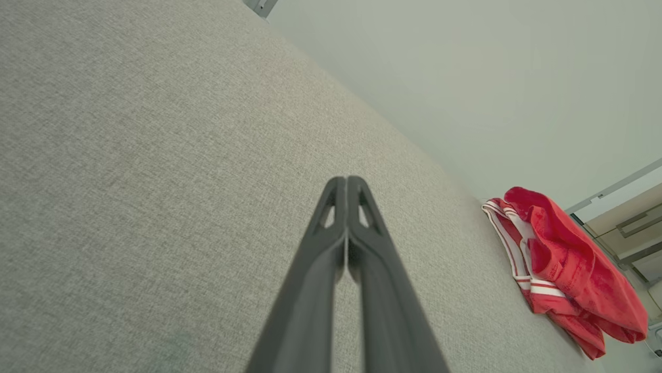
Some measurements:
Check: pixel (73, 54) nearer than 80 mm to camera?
No.
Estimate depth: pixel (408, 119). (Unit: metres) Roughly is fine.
It's about 0.73 m away.
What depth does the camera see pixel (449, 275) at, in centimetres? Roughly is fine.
Looks like 31 cm.
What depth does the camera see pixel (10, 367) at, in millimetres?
Estimated at 117 mm.
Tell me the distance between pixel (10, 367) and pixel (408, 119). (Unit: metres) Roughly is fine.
Around 0.72 m, point to point.
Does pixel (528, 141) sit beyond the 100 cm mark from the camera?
No.
